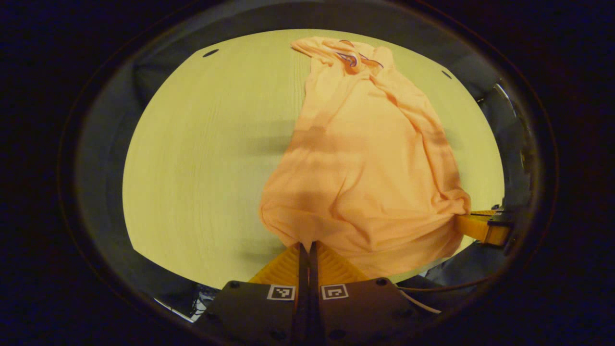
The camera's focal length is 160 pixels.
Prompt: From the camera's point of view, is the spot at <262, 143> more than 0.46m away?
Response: Nope.

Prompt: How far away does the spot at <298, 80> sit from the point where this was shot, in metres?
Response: Roughly 0.341m.

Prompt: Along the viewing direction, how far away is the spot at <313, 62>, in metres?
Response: Roughly 0.355m.

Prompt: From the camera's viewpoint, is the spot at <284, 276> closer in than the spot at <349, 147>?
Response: Yep.

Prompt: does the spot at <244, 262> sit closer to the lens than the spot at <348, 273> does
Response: Nope.

